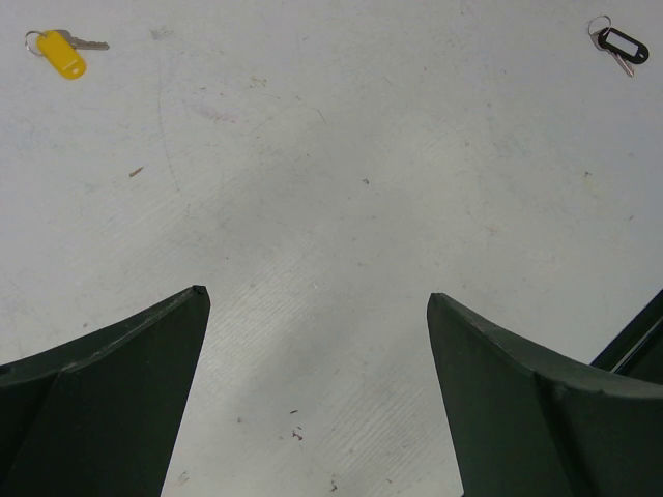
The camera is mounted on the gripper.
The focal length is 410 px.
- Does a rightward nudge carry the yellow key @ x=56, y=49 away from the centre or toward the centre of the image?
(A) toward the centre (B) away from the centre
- A
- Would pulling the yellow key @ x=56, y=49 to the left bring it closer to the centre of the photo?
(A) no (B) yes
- A
